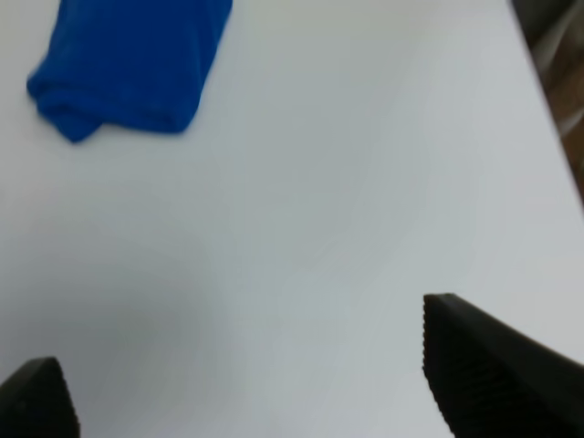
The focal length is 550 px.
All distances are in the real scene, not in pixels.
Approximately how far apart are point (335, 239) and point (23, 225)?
0.625ft

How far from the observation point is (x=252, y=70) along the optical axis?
393mm

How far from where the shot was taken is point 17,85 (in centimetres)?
37.5

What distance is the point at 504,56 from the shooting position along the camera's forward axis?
413 millimetres

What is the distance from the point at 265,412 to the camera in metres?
0.302

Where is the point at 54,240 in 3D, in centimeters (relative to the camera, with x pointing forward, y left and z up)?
(33.4, 14.2, -1.1)

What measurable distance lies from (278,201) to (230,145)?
0.052m

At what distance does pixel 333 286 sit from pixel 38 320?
170 mm

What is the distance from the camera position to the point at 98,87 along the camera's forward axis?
1.103 feet

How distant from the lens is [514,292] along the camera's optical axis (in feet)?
1.112

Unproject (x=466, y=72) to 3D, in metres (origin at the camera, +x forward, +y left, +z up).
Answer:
(0.405, -0.129, 0.109)

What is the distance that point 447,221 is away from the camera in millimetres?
356

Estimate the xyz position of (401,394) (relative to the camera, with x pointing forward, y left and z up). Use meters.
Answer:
(0.311, -0.063, -0.097)

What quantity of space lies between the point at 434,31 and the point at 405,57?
0.114ft

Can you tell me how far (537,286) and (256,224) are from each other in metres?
0.178

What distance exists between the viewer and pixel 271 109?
1.250ft

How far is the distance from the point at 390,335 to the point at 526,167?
0.505 ft

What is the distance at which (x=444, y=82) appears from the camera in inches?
15.74
